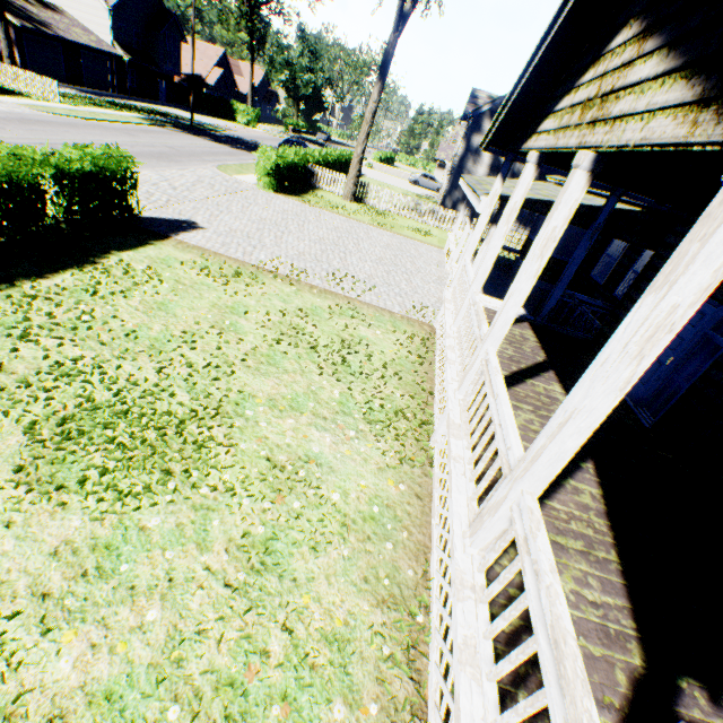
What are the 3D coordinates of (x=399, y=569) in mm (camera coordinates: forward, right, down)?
(4238, 444, 2444)

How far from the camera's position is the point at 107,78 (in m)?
36.9

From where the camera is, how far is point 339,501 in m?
4.79

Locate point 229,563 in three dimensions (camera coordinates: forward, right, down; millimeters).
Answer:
(3809, -1387, 2124)

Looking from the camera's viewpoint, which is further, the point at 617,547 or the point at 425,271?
the point at 425,271

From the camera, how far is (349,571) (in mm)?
4074

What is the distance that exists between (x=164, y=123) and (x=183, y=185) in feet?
64.6

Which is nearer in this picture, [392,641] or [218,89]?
[392,641]

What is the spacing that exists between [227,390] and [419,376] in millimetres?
4001

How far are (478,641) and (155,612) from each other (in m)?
2.80

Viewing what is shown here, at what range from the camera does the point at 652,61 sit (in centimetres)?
304

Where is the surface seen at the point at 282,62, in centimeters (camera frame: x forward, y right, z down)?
(6066, -1317, -5014)

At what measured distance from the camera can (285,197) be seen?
755 inches

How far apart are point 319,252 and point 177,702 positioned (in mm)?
12189

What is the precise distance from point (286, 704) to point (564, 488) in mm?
3838

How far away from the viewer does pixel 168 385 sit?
18.4 ft

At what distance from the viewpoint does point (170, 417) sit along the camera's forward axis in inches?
203

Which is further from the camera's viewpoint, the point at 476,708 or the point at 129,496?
the point at 129,496

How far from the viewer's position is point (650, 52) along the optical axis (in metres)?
3.13

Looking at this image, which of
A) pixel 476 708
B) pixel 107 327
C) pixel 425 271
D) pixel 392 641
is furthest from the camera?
pixel 425 271

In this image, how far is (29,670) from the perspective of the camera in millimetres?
2799

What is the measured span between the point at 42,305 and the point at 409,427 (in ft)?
22.6

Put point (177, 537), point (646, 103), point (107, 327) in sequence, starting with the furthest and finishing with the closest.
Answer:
1. point (107, 327)
2. point (177, 537)
3. point (646, 103)
